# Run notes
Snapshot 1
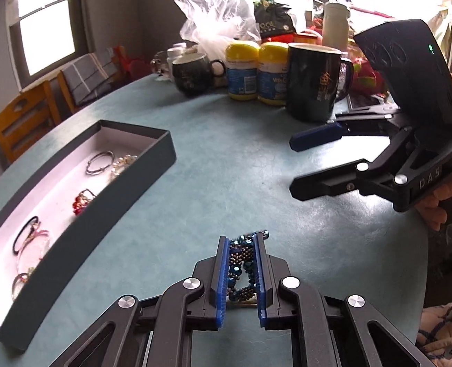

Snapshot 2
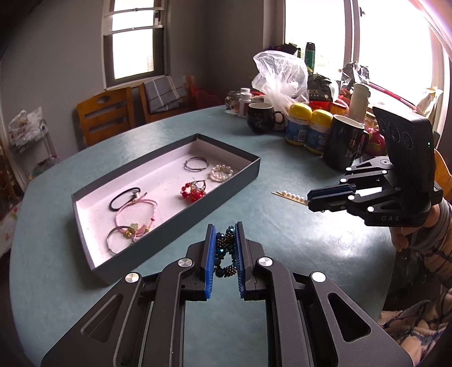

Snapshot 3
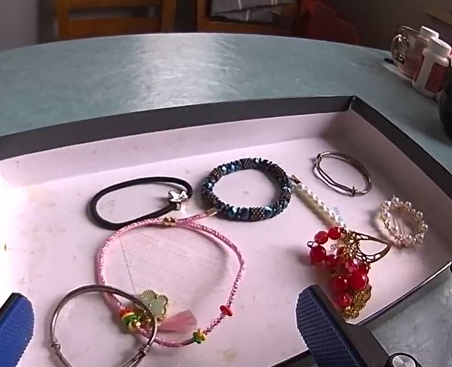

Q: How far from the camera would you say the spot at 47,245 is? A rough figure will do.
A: I'd say 166 millimetres.
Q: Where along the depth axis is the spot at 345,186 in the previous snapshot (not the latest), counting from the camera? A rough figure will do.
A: 162 millimetres from the camera.
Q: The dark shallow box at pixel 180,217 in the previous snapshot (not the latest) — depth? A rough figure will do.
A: It's about 195 millimetres away.
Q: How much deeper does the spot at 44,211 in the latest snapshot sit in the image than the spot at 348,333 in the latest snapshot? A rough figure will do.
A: Something like 100 millimetres.
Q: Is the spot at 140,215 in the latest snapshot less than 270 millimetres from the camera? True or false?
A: true
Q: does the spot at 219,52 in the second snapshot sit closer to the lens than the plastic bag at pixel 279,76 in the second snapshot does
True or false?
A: false
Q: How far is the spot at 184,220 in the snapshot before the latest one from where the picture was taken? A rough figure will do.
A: Looks like 203 millimetres.
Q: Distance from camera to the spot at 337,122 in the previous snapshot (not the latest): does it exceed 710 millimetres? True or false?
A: false
